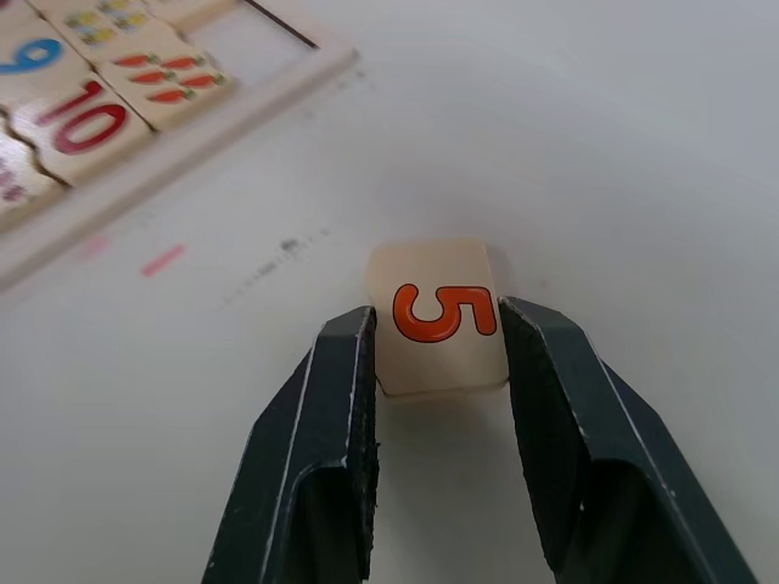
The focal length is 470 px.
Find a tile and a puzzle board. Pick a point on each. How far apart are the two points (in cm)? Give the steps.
Tile: at (82, 128), depth ≈ 13.2 cm
Puzzle board: at (172, 76), depth ≈ 14.2 cm
Gap in the image plane ≈ 2.8 cm
Depth gap = 14.2 - 13.2 = 1.0 cm
Straight-line distance = sqrt(gap in the image plane^2 + depth gap^2) = sqrt(2.8^2 + 1.0^2) = 3.0 cm
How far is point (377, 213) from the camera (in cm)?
12.1
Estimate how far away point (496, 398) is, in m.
0.098
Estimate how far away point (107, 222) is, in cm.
12.3
